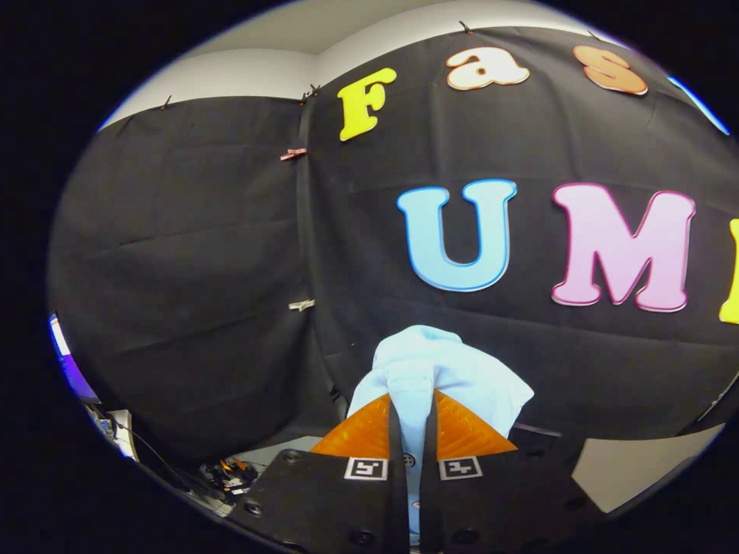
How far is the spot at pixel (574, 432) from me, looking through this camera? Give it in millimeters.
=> 418 mm
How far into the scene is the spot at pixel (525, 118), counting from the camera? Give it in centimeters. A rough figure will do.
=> 39 cm
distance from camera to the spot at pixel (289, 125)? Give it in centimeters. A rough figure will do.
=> 92 cm
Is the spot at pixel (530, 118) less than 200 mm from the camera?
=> no
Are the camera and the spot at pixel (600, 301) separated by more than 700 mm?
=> no
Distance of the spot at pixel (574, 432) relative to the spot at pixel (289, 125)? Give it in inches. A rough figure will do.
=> 69 in
